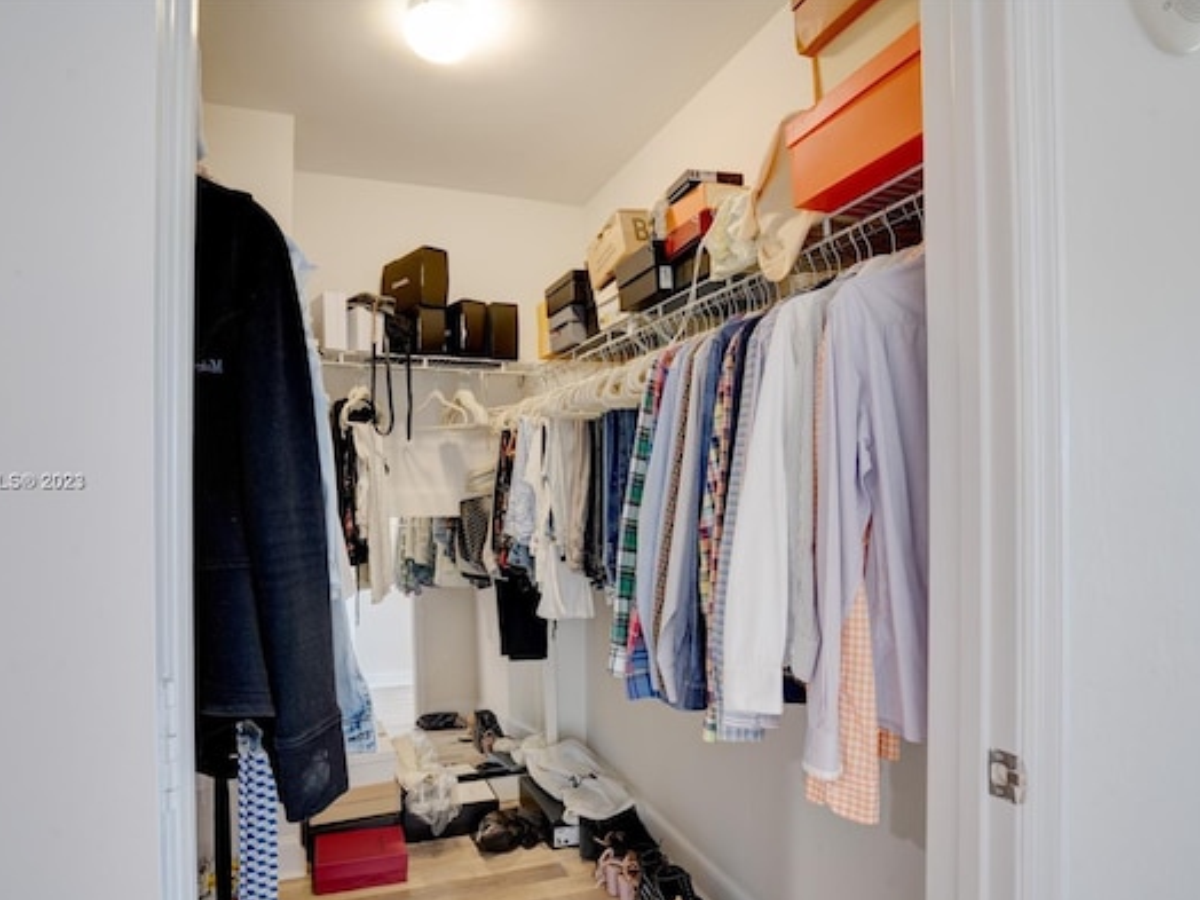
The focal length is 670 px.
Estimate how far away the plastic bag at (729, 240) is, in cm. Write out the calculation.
Edges: (729, 192), (729, 278)
True span ≈ 18.4 cm
Apparent span = 278 - 192 = 86 px
Distance = focal length · true span / apparent span = 670 · 18.4 / 86 = 143.3 cm
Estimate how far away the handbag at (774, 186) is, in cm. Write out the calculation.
Edges: (804, 111), (772, 281)
True span ≈ 34.4 cm
Apparent span = √((804 - 772)² + (281 - 111)²) = 173 px
Distance = focal length · true span / apparent span = 670 · 34.4 / 173 = 133.2 cm
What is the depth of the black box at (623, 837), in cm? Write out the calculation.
Edges: (579, 852), (653, 838)
True span ≈ 26.1 cm
Apparent span = √((653 - 579)² + (852 - 838)²) = 75 px
Distance = focal length · true span / apparent span = 670 · 26.1 / 75 = 233.2 cm
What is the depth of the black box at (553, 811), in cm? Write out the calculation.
Edges: (519, 780), (579, 847)
True span ≈ 32.4 cm
Apparent span = √((579 - 519)² + (847 - 780)²) = 90 px
Distance = focal length · true span / apparent span = 670 · 32.4 / 90 = 241.2 cm
